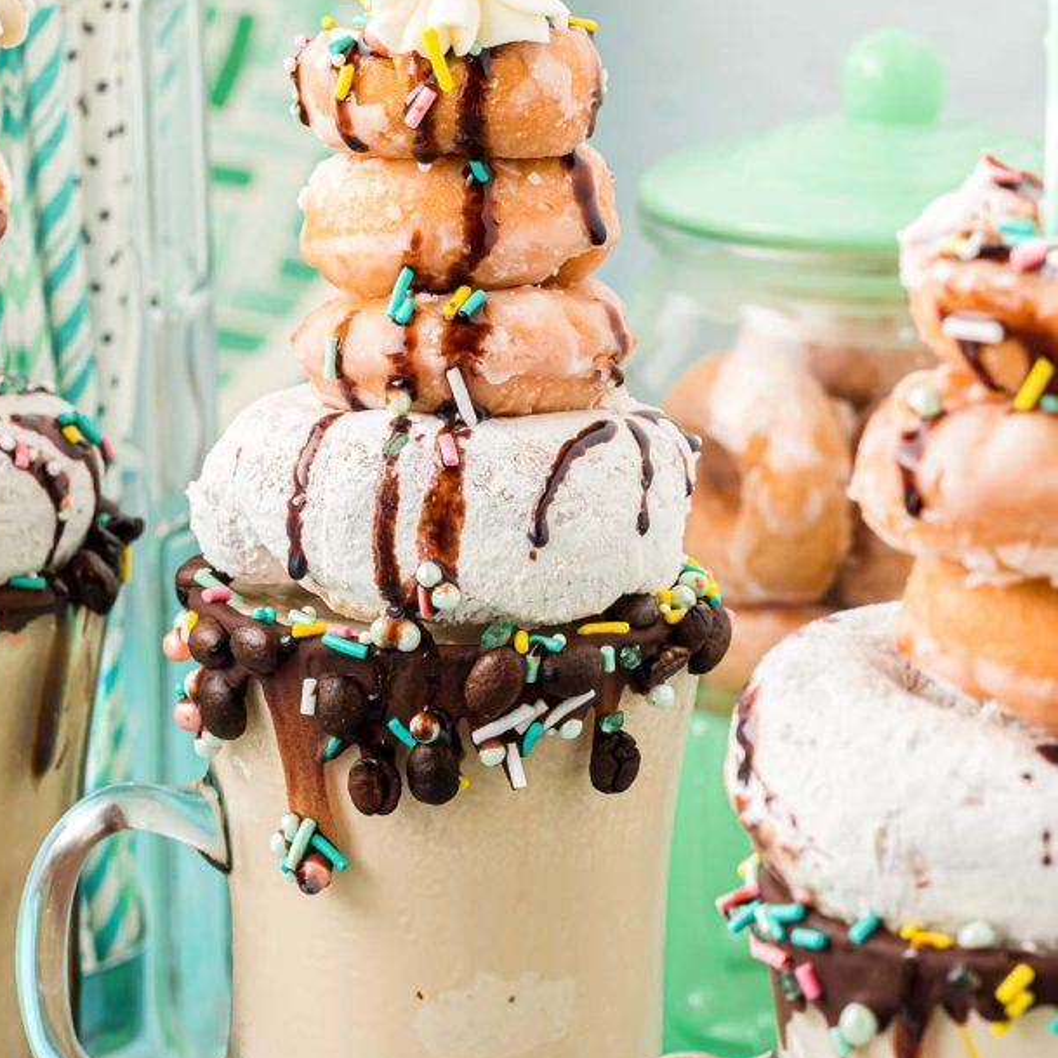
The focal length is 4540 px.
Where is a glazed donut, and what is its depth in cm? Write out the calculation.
Pixel: (482, 346)
Edges: (294, 350), (629, 346)
Span in pixels = √((629 - 294)² + (350 - 346)²) = 335 px
True span ≈ 5.1 cm
Distance from the camera = focal length · true span / span in pixels = 4540 · 5.1 / 335 = 69.1 cm
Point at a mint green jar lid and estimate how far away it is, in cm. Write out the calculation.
Pixel: (831, 162)
Edges: (643, 224), (1025, 139)
Span in pixels = √((1025 - 643)² + (224 - 139)²) = 391 px
True span ≈ 7.4 cm
Distance from the camera = focal length · true span / span in pixels = 4540 · 7.4 / 391 = 85.9 cm
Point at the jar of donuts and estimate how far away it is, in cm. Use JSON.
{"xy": [775, 459], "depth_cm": 84.4}
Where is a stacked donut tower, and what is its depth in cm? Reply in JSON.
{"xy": [449, 376], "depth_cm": 68.3}
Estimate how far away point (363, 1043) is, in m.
0.70
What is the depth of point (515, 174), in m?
0.69
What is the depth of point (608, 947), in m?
0.70
